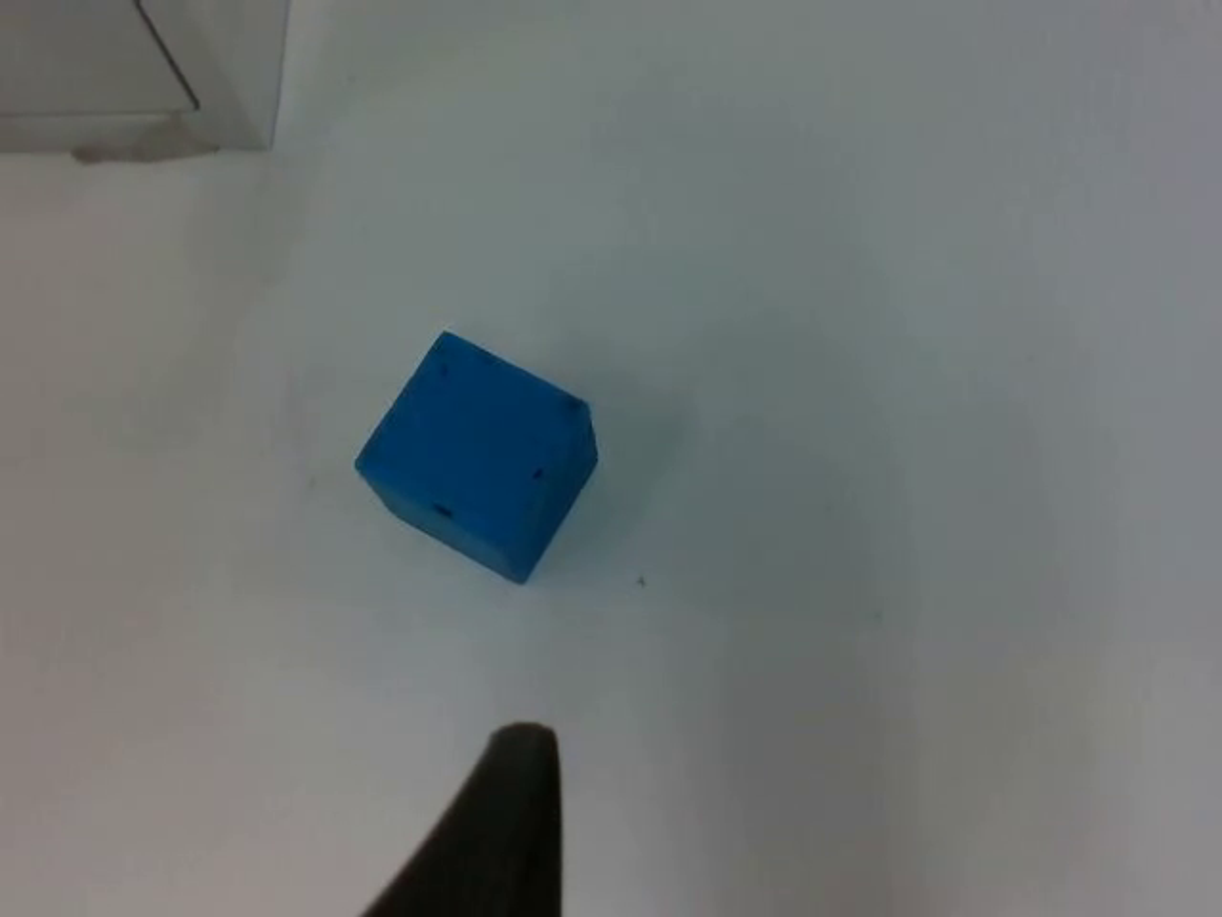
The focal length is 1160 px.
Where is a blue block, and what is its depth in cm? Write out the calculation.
Pixel: (482, 457)
Edge pixels: (393, 405), (572, 504)
Size in pixels = sqrt((572 - 393)**2 + (504 - 405)**2) = 205 px
True size ~ 6.3 cm
Distance from the camera = focal length * true size / size in pixels = 1160 * 6.3 / 205 = 35.6 cm
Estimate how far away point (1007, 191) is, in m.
0.401
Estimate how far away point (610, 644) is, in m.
0.356
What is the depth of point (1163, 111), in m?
0.408
